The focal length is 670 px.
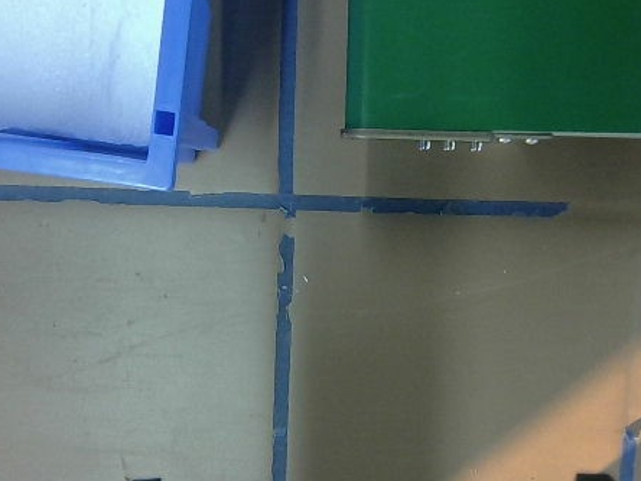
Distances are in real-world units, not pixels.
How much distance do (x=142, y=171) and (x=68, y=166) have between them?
33 millimetres

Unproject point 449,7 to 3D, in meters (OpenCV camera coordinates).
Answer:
(0.068, -0.123, 0.358)

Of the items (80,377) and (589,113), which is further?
(80,377)

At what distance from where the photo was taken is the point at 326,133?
1.432 ft

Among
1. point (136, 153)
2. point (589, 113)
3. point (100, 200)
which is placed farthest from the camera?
point (100, 200)

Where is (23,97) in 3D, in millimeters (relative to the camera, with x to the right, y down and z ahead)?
(-177, -85, 398)

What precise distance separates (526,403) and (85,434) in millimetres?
301

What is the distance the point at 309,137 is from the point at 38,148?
0.613 feet

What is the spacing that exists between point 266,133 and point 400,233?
11.0cm

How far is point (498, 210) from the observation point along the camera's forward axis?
1.458 ft

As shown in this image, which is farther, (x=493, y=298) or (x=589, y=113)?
(x=493, y=298)

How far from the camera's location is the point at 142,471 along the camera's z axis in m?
0.454

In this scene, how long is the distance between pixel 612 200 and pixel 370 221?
16.1 cm

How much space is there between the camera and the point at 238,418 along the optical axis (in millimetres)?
453

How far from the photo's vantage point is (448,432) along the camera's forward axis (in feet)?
1.502

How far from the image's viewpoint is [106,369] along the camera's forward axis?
44.7cm

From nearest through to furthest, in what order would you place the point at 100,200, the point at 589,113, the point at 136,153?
1. the point at 589,113
2. the point at 136,153
3. the point at 100,200

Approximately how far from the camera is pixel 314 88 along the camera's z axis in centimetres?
43.3

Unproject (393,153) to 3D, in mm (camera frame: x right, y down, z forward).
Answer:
(47, -57, 439)

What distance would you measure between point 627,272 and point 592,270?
0.93 inches

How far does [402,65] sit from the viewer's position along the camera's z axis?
0.359 metres

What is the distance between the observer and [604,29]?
1.188ft
